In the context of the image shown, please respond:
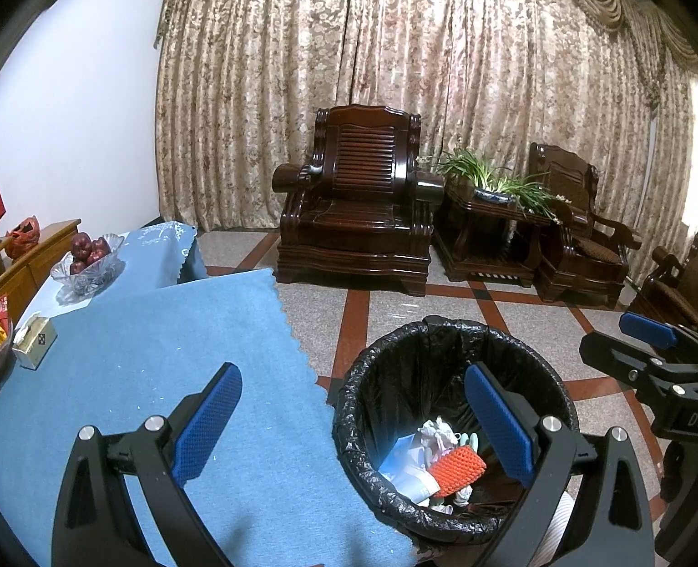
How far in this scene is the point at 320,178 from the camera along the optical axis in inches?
69.33

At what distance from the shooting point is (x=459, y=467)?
14.96 inches

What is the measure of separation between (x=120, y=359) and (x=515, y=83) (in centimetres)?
255.7

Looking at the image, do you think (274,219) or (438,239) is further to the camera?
(274,219)

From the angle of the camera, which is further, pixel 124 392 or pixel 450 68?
pixel 450 68

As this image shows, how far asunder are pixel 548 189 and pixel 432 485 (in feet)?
6.28

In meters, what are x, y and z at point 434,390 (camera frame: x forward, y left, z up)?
(0.463, -0.154, -0.192)

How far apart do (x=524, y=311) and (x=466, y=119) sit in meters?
1.37

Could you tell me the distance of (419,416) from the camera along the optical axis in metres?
0.49

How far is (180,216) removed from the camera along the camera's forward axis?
7.234 ft

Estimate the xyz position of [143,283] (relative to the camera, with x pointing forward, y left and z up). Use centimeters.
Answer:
(57.1, 52.2, 0.3)

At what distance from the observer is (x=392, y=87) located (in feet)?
5.32

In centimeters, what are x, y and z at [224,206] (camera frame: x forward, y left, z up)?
(217.3, 106.5, 66.0)

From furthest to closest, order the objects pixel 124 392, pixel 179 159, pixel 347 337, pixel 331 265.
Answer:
pixel 179 159 → pixel 331 265 → pixel 347 337 → pixel 124 392

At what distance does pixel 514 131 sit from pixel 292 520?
2.37 meters

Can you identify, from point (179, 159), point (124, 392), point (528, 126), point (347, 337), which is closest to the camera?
point (124, 392)

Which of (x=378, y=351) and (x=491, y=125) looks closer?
(x=378, y=351)

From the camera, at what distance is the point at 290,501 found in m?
0.22

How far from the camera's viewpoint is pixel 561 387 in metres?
0.31

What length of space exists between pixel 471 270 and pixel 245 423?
158.9 centimetres

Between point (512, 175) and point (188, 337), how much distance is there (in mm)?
2246

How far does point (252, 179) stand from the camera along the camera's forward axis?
81.73 inches

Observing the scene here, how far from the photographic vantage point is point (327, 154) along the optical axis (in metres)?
1.73
